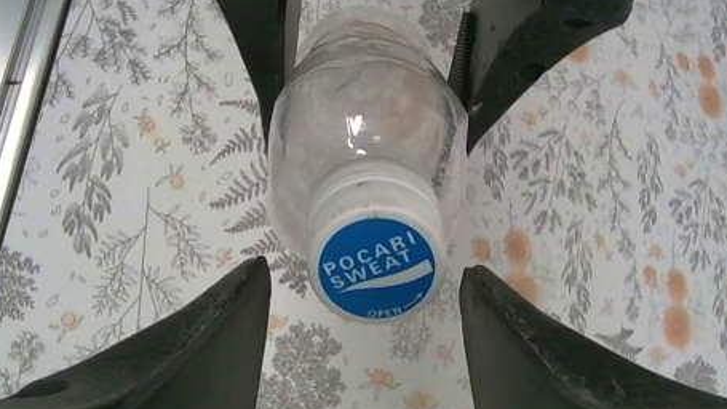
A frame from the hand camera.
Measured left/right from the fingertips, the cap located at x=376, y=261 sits 0.3 cm to the right.
